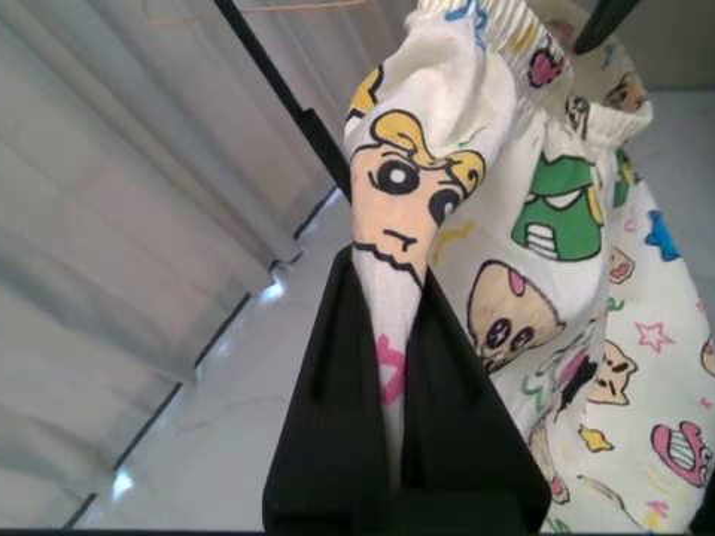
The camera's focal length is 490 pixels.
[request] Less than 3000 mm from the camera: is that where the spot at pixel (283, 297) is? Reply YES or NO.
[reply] YES
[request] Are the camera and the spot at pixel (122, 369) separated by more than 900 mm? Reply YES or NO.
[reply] YES
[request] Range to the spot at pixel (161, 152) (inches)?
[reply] I'd estimate 52.5 in.
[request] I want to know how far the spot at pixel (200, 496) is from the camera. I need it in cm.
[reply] It's roughly 131.3 cm from the lens.
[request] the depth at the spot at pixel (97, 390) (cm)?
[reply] 141.6 cm from the camera.
